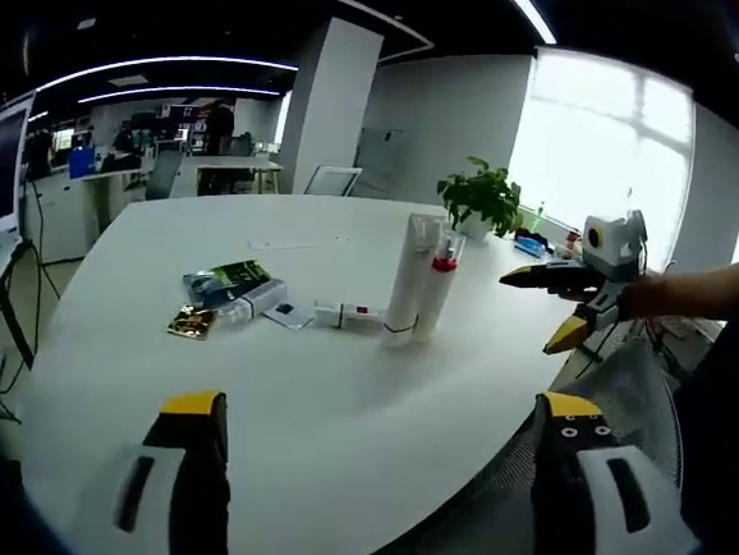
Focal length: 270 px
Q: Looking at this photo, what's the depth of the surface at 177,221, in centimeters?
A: 63.6 centimeters.
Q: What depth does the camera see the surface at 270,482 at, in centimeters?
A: 16.9 centimeters.
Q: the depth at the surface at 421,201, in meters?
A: 3.130 meters.
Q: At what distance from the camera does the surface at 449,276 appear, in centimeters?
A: 35.1 centimeters.
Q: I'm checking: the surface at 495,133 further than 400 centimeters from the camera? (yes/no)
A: No.
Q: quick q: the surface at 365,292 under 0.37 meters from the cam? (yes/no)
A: No.
